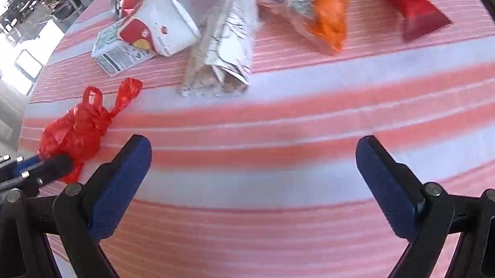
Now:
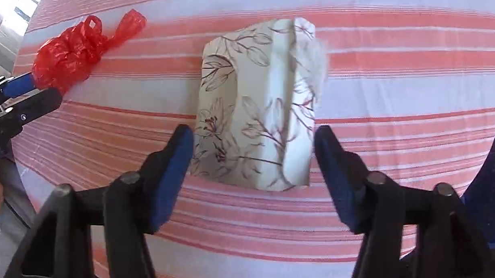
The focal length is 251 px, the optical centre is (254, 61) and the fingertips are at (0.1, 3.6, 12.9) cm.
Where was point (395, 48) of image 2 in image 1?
[414, 120]
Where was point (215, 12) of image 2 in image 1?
[234, 102]
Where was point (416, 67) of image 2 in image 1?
[435, 135]
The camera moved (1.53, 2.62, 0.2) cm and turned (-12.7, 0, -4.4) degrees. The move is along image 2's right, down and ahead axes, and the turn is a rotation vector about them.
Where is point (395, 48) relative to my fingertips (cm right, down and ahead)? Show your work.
Match in image 1: (414, 120)
Lens distortion: too large to triangulate
Estimated depth ≈ 15.4 cm
Right of the camera ≈ 9.8 cm
Down from the camera ≈ -0.9 cm
Offset = (right, down, depth) − fingertips = (9.8, -0.9, 15.4) − (0.1, 3.6, 12.9) = (9.7, -4.5, 2.5) cm
Between the fingers? no
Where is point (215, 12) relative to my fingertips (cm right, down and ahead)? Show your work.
Match in image 1: (234, 102)
Lens distortion: small
Without the rotation = (234, 102) rotated by (12.7, 0, 4.4) degrees = (233, 44)
Parallax in y = 44 − 12 = 32 px
Pixels from centre = 44 − 61 = -17 px
Depth = (focal length × move down − pixels from centre × move ahead) / parallax = (251 × 2.62 − (-17) × 0.2) / 32 = (657.62 − (-3.4)) / 32 = 661.02 / 32 = 20.7 cm
Right of the camera = (x − centre x) × depth / focal length = (215 − 254) × 20.7 / 251 = -3.2 cm
Down from the camera = (y − centre y) × depth / focal length = (12 − 61) × 20.7 / 251 = -4.0 cm
Offset = (right, down, depth) − fingertips = (-3.2, -4.0, 20.7) − (0.1, 3.6, 12.9) = (-3.3, -7.6, 7.8) cm
Between the fingers? no
